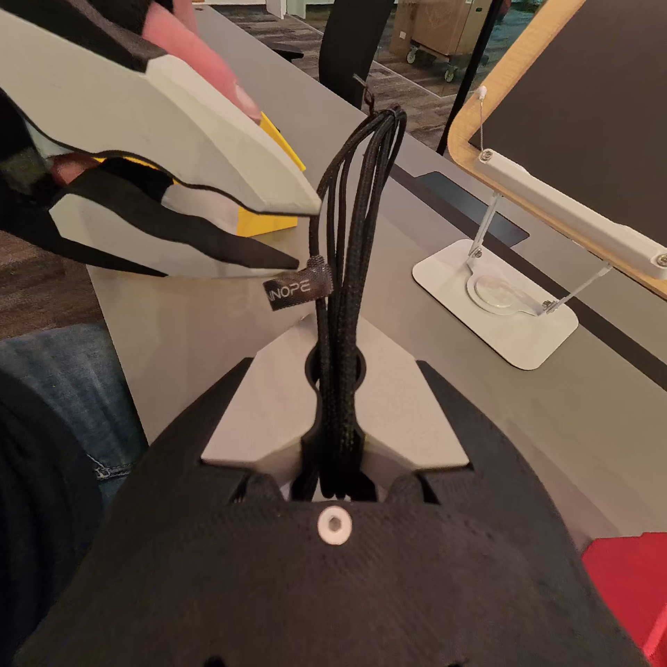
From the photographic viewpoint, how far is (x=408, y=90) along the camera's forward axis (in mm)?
2808

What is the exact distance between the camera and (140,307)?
36.9 centimetres

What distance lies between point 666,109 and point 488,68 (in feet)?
14.807

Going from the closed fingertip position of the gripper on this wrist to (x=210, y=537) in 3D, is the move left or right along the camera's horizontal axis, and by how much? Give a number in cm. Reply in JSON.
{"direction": "left", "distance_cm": 2.1}

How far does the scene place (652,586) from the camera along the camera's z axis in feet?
0.619

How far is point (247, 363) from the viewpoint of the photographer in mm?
93

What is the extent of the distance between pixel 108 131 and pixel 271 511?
0.108m

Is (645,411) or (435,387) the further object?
(645,411)

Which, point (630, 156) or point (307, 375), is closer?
point (307, 375)

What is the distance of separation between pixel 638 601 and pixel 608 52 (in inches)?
18.28

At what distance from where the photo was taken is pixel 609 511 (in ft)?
0.956

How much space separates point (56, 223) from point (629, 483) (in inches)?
20.52

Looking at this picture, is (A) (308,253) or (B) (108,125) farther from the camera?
(A) (308,253)

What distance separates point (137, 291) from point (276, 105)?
683 millimetres

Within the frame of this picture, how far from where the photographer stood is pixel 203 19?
1.125 m

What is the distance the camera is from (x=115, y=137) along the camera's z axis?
0.081 metres

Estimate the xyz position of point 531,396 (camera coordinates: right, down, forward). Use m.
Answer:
(0.251, 0.080, 0.356)

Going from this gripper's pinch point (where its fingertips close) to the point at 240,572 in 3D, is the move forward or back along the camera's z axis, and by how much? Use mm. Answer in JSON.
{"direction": "back", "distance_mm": 109}

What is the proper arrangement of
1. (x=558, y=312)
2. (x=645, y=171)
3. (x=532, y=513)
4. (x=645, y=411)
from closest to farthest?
(x=532, y=513)
(x=645, y=171)
(x=645, y=411)
(x=558, y=312)

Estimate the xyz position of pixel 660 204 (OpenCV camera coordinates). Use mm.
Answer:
(291, -115, 249)

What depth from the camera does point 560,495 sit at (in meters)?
0.295

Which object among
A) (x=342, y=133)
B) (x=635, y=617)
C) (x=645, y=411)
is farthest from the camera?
(x=342, y=133)

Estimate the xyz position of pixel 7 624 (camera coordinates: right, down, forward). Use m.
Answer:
(-0.230, 0.205, 0.197)

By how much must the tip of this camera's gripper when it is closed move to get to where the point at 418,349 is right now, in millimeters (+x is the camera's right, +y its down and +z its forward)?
(114, 36, 225)

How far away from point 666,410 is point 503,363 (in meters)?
0.212

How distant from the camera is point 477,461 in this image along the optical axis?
64mm

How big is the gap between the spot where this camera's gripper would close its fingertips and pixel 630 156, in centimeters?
33.1
